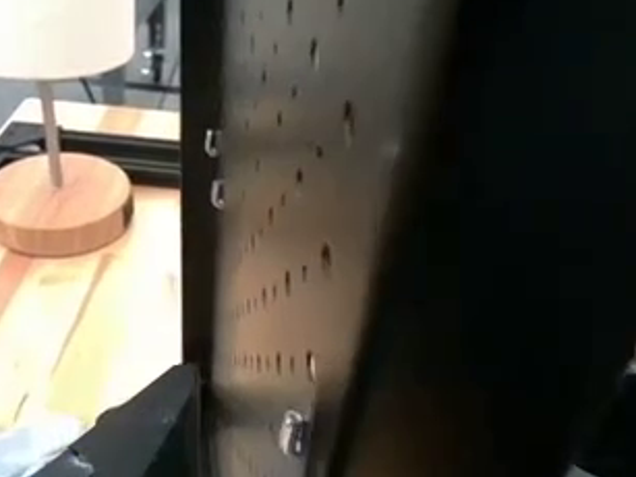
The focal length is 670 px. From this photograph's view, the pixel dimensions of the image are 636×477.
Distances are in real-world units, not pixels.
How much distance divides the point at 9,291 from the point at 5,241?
0.221 feet

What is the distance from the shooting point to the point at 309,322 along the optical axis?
81 mm

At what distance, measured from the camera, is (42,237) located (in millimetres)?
604

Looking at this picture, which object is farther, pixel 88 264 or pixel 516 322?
pixel 88 264

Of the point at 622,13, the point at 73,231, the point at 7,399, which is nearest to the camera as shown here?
the point at 622,13

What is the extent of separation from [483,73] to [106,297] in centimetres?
57.5

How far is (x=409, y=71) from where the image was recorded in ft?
0.18

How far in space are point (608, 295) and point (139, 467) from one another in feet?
0.15

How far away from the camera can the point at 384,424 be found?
0.205 feet

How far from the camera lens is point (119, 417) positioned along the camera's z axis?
0.257 ft

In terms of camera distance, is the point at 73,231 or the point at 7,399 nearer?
the point at 7,399

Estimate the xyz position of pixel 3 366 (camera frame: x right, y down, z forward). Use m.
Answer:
(-0.249, 0.100, 0.499)

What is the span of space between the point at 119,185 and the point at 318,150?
0.63 meters

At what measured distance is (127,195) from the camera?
26.03 inches

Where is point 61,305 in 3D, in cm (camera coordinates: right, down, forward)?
(-22.6, 5.9, 56.4)

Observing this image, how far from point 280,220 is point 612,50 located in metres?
0.06

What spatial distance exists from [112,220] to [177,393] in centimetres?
58.2

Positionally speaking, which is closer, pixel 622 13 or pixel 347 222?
pixel 622 13

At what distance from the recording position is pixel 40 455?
1.362 feet

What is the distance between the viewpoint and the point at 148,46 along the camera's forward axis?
3093 mm

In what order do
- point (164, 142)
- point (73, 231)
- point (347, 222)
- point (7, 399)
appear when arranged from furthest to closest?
point (164, 142)
point (73, 231)
point (7, 399)
point (347, 222)

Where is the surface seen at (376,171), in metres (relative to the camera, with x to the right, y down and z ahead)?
(0.005, -0.006, 0.060)

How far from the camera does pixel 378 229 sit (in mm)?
59
